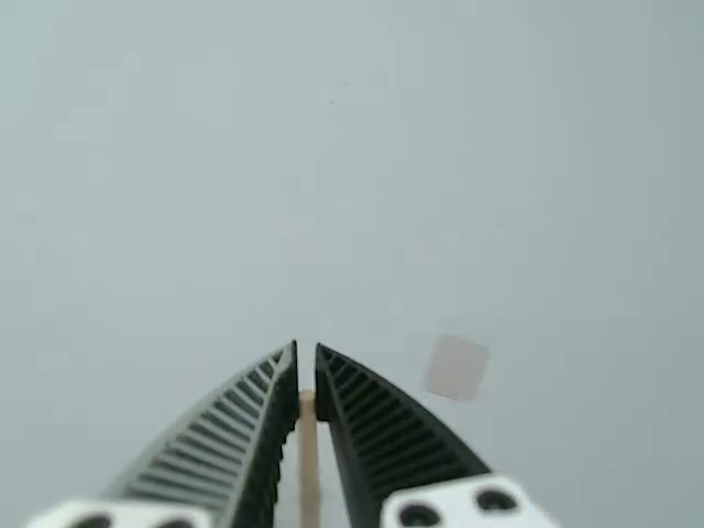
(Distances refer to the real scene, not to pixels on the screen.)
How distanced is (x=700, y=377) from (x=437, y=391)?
11.17 inches

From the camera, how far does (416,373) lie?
0.481 m

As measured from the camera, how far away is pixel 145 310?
17.39 inches

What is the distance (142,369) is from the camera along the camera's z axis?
1.473ft

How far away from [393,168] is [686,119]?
0.970 feet

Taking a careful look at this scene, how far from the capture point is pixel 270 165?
43.6cm

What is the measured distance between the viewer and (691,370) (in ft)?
1.699

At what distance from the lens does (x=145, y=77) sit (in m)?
0.412

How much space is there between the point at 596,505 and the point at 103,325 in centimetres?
52.1

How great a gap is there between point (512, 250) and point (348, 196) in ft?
0.549

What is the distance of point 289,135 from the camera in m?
0.435

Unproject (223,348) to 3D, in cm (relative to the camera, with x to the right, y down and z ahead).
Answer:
(-11.7, 7.4, 45.5)

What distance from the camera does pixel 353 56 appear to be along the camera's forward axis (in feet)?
1.424

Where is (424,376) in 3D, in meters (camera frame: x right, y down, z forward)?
(0.071, 0.106, 0.481)

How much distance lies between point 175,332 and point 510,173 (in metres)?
0.343

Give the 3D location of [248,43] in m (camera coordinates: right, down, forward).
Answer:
(-0.087, -0.188, 0.419)

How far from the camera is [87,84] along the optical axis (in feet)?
1.335

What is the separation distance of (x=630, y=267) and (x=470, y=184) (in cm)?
18.9
